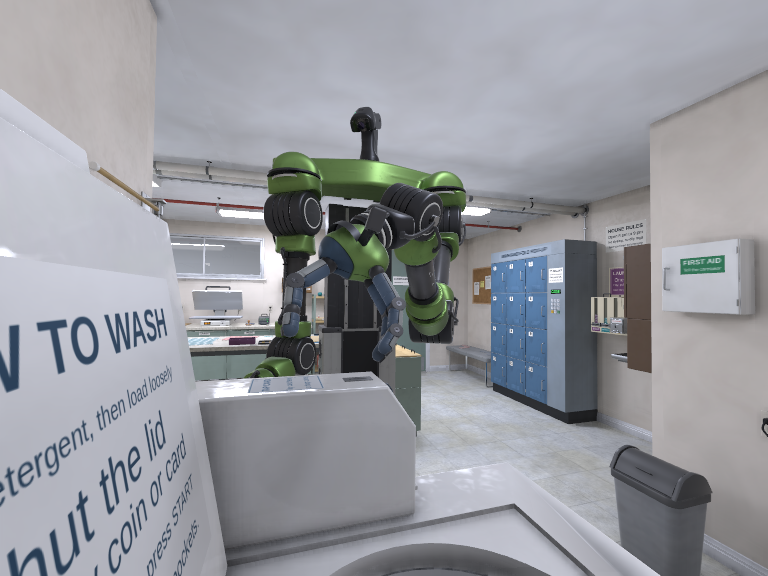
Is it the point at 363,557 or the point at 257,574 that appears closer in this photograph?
the point at 257,574

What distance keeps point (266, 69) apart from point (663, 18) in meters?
1.585

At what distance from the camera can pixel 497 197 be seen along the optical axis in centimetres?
347.3

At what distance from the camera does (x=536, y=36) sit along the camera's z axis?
132.6 centimetres

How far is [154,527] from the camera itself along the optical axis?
259mm

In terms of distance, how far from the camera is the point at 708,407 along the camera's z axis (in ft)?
5.543

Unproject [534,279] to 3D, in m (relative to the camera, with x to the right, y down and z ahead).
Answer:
(1.699, -0.096, 3.818)

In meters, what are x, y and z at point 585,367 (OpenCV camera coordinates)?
(2.062, 0.814, 3.460)

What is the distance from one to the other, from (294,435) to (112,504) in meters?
0.287

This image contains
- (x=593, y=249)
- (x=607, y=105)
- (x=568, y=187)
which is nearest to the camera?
(x=607, y=105)

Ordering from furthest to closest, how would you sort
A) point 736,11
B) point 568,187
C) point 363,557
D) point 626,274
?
1. point 568,187
2. point 626,274
3. point 736,11
4. point 363,557

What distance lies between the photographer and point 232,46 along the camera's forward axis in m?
1.397

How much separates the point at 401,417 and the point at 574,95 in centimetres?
191.1

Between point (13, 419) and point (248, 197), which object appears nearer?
point (13, 419)

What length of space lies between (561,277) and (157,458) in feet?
12.307

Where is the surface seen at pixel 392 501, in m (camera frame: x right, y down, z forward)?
(0.013, 0.331, 0.525)

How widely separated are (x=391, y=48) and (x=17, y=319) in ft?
5.279

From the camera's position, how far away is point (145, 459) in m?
0.262

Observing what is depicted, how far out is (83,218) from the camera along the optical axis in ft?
0.761

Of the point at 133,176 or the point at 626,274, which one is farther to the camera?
the point at 626,274

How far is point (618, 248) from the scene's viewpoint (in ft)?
10.854

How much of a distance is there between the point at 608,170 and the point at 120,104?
10.230 ft

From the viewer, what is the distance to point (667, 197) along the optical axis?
1886mm
